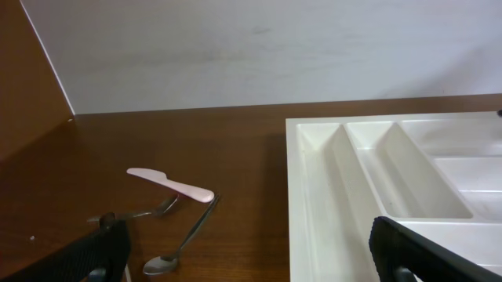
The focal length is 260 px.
**Question:** how far is the pale pink plastic knife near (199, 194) in front of gripper along the direction its pointing
Report lengths in mm. Answer in a sentence.
**Answer:** The gripper's remaining advance to be level with the pale pink plastic knife is 220 millimeters.

**Question:** lateral offset of the metal spoon near (161, 265) from the end effector's fingertips. Report lengths in mm. Answer in a sentence.
**Answer:** With respect to the gripper tips, the lateral displacement of the metal spoon near (161, 265) is 95 millimeters left.

**Question:** How much further along its pointing direction must the tool tip go to reach the level of the metal spoon near (161, 265), in mm? Answer in a sentence.
**Answer:** The metal spoon near (161, 265) lies ahead of the gripper tips, along the gripper axis, by 111 millimeters.

**Question:** Relative to my gripper, is the pale pink plastic knife on the left or the right? Answer in a sentence.
**Answer:** Relative to the gripper, the pale pink plastic knife is on the left.

